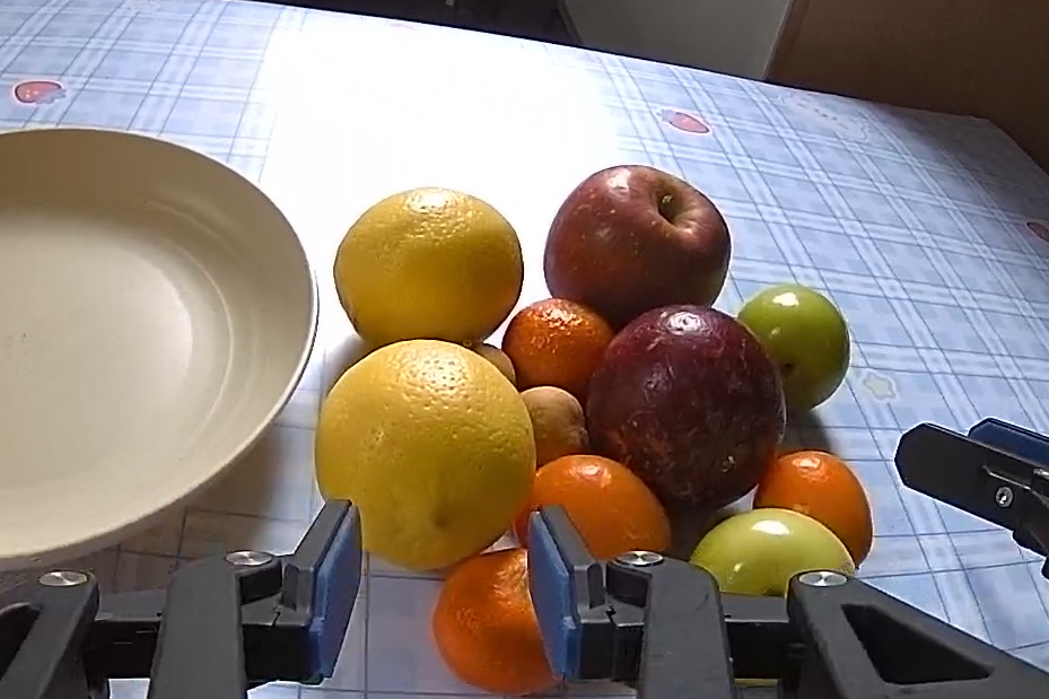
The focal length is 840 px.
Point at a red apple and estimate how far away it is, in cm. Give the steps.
Position in the image: (637, 246)
Edges: (561, 205), (718, 294)
Size in the image = sqrt((718 - 561)^2 + (294 - 205)^2) = 180 px
True size: about 6.2 cm
Distance from the camera = focal length * true size / size in the image = 840 * 6.2 / 180 = 28.9 cm
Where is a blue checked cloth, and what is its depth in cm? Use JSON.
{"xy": [964, 255], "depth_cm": 40.6}
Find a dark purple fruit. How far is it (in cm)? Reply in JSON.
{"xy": [684, 402], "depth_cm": 21.7}
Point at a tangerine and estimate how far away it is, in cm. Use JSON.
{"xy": [490, 625], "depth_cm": 18.2}
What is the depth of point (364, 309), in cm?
25.1
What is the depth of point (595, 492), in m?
0.21
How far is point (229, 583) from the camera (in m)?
0.09
